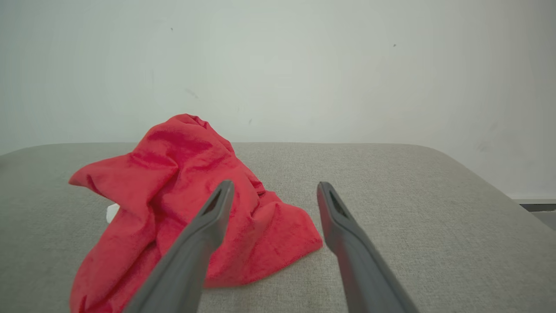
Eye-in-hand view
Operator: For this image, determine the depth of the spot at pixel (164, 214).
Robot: The camera is 7.3 inches from the spot at pixel (164, 214).
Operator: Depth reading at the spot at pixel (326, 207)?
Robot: About 3.5 inches from the camera.
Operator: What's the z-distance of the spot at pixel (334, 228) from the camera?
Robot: 3.2 inches from the camera.
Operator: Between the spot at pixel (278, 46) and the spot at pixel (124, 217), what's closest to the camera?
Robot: The spot at pixel (124, 217), I think.
